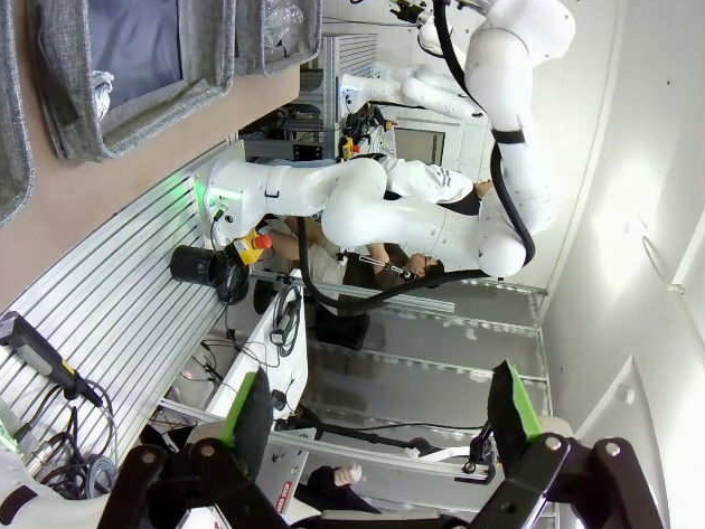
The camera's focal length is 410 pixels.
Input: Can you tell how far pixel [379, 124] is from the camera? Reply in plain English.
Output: The camera sees pixel [379, 124] at a depth of 95.9 in.
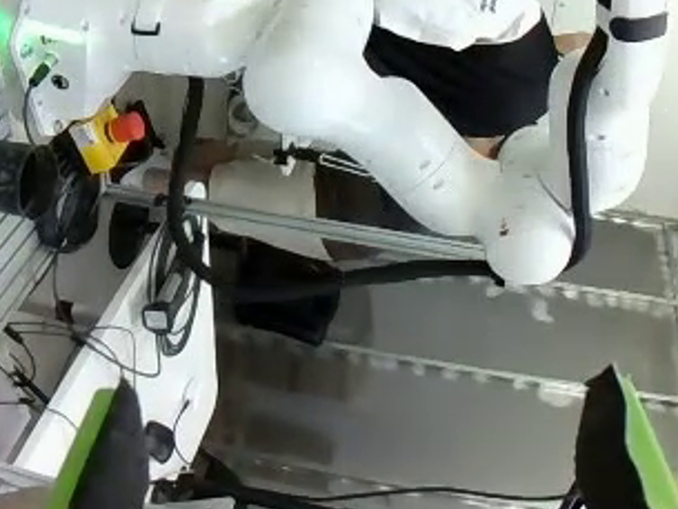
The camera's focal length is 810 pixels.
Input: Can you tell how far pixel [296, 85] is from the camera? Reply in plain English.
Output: The camera sees pixel [296, 85] at a depth of 30.6 in.
